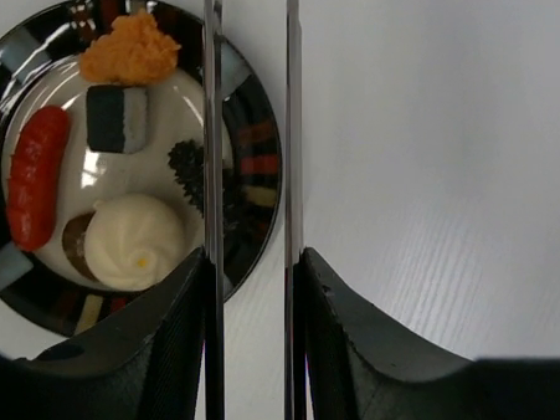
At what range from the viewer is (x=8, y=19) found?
330 mm

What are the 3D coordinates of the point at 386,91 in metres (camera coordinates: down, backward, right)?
(-0.077, -0.315, 0.069)

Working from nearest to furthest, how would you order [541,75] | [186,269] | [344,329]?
[344,329] < [186,269] < [541,75]

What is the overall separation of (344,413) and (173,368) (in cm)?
3.0

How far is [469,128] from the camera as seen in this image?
313 millimetres

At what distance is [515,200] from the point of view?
0.313 m

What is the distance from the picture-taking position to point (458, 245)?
0.317m

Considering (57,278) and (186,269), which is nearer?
(186,269)

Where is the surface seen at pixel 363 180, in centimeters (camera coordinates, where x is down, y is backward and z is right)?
(-1.9, -31.9, 5.4)

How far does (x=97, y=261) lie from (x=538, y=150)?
0.280 metres

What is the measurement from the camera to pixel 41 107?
31.9 centimetres

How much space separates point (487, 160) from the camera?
1.027 feet

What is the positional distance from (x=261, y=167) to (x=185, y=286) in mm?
199

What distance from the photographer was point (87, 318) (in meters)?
0.315

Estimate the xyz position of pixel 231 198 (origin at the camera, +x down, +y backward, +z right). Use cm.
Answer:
(-0.8, -30.6, -3.1)

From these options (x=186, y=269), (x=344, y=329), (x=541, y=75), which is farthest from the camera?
(x=541, y=75)

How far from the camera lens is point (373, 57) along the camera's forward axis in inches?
12.37

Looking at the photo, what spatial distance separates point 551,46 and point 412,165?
0.115 metres

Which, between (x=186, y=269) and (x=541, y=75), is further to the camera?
(x=541, y=75)

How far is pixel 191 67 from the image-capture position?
1.007ft

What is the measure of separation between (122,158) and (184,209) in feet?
0.180

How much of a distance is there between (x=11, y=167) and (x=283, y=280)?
0.626 ft

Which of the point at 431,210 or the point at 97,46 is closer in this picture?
the point at 97,46
